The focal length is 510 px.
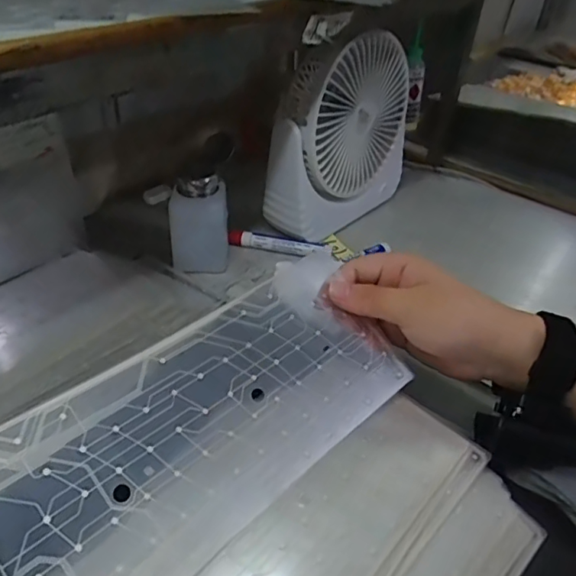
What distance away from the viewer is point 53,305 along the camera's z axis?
0.424 meters

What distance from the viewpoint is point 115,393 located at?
0.906 feet

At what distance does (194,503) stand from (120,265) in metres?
0.290

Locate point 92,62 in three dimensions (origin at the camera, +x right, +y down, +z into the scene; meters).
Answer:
(-0.100, -0.116, 0.262)

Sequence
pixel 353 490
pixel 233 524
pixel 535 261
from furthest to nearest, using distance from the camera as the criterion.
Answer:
1. pixel 535 261
2. pixel 353 490
3. pixel 233 524

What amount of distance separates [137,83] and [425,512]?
0.298m

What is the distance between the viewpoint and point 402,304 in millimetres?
336

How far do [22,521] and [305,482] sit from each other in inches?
5.77

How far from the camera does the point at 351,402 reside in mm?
334

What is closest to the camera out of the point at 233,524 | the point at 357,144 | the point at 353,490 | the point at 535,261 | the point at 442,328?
the point at 233,524

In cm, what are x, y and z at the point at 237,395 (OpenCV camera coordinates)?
(-3.0, 6.5, 30.6)

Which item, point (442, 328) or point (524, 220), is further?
point (524, 220)

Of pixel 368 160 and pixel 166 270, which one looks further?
pixel 368 160

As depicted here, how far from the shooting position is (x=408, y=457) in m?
0.319

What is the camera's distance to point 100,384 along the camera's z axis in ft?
0.897

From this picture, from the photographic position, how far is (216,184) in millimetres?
482

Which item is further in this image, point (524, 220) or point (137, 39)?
point (524, 220)

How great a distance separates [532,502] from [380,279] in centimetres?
17.6

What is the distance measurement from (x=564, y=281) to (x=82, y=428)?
2.051ft

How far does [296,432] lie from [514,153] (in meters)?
0.600

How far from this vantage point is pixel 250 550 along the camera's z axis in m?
0.268

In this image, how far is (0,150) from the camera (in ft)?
1.342

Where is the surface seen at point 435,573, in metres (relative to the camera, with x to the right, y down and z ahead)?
(0.079, 0.152, 0.272)
